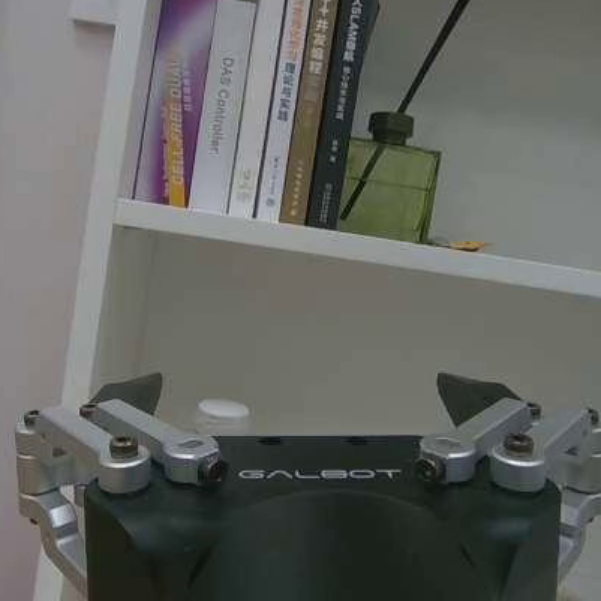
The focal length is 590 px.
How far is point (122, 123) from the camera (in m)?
0.398
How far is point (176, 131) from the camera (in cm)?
46.0
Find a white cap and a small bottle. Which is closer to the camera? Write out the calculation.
White cap: pixel (219, 417), depth ~ 43.0 cm
Small bottle: pixel (390, 174), depth ~ 52.6 cm
Comparison: 43.0 < 52.6
Closer to the camera: white cap
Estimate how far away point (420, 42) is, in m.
0.651
